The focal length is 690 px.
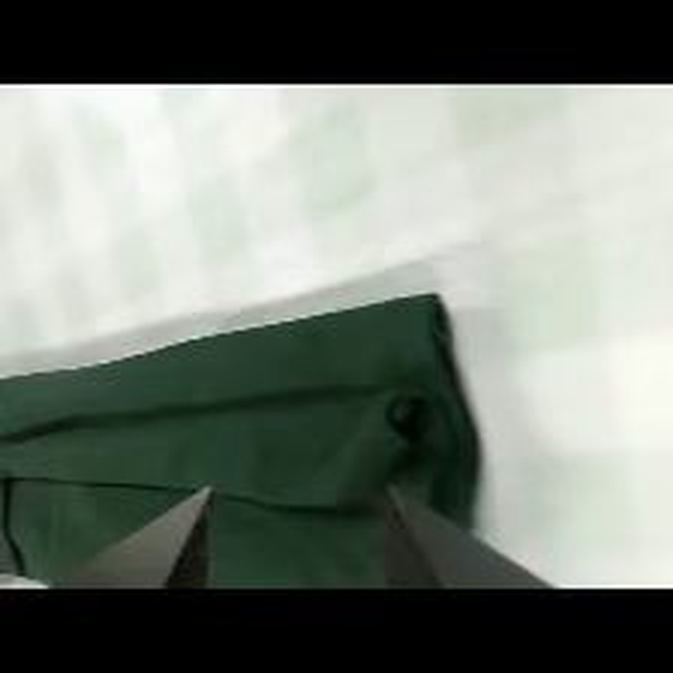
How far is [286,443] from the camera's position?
323 mm

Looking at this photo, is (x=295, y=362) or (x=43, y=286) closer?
(x=295, y=362)

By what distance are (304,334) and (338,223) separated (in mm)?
51

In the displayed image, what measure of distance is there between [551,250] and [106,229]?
26.9cm

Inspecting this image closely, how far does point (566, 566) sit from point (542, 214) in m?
0.134

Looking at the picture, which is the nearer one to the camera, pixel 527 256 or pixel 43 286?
pixel 527 256

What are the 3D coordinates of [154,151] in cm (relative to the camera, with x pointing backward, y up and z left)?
(-36.4, 11.7, 7.3)

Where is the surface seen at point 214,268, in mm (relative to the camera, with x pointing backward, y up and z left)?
(-353, 54, 40)

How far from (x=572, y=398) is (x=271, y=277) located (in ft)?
0.484

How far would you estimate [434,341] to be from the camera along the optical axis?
0.884 feet

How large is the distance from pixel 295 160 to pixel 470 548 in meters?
0.202

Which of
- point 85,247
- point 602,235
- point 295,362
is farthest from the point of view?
point 85,247

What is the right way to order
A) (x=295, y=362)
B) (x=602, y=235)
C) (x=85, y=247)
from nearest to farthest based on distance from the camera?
(x=602, y=235) → (x=295, y=362) → (x=85, y=247)

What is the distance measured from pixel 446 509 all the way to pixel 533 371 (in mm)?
70

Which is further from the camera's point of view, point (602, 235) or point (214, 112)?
point (214, 112)

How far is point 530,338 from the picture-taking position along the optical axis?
0.250 meters

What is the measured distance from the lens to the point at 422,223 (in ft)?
0.873

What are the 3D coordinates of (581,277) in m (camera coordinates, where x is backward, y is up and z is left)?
(-0.232, 0.032, -0.097)

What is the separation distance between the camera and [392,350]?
0.281 metres

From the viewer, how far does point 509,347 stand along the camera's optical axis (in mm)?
256

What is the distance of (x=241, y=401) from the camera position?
33.7cm

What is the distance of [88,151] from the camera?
40.5cm

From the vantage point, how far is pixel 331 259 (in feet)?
0.986
